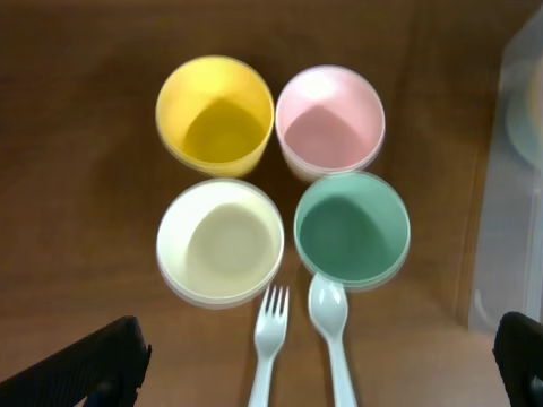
(1) Should you shift left or right to be lined up with the yellow bowl near (x=214, y=107)? Tell me briefly.
Solution: Left, no doubt.
(2) How much approach distance remains between the fingertips and the green bowl near (x=352, y=230)? Tell me briefly.
Solution: 8 in or so.
(3) How far should you strafe to line up with the green bowl near (x=352, y=230)? Answer in a sentence.
Solution: It comes to 1 in to the right.
(4) Is the fork on the gripper's right or left side? Tell me briefly.
Solution: Left, no doubt.
